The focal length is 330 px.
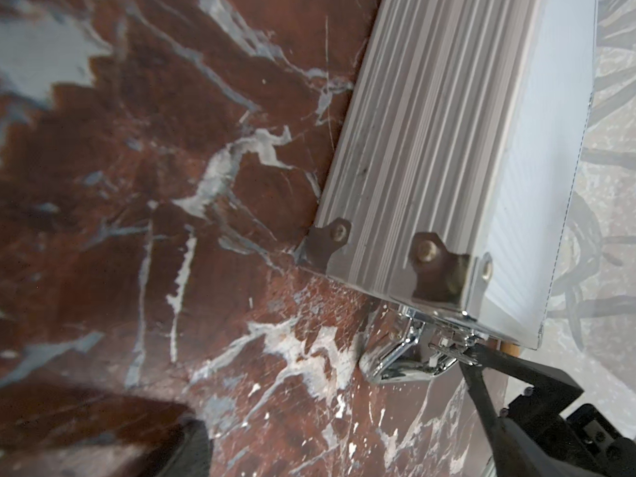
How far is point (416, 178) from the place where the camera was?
101mm

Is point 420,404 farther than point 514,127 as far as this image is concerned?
Yes

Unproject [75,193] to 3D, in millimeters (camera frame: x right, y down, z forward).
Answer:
(-49, -8, 77)

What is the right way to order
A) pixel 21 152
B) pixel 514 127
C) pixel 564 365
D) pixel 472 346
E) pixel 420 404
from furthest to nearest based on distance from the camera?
pixel 564 365 → pixel 420 404 → pixel 472 346 → pixel 514 127 → pixel 21 152

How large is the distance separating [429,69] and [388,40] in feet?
0.085

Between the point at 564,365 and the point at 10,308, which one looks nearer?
the point at 10,308

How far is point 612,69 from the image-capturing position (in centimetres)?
45.4

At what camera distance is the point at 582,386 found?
450 millimetres

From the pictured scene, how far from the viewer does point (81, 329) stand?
8.0 cm

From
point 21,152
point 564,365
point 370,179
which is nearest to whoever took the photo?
point 21,152

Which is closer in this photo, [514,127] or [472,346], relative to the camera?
[514,127]

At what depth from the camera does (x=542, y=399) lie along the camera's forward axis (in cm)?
17.6

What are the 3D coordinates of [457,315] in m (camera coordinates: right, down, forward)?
(0.039, 0.020, 0.085)

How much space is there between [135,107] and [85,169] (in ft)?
0.055

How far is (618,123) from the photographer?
17.49 inches

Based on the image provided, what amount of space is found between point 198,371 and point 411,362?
0.396ft

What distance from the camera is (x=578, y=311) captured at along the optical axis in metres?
0.462

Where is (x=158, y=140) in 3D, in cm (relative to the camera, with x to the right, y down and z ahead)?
(-3.7, -2.2, 8.6)

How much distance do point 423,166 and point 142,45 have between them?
3.02 inches

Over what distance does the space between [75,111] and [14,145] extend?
0.039ft

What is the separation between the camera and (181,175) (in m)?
0.091

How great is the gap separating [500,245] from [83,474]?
0.413 feet

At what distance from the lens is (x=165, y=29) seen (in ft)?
0.278
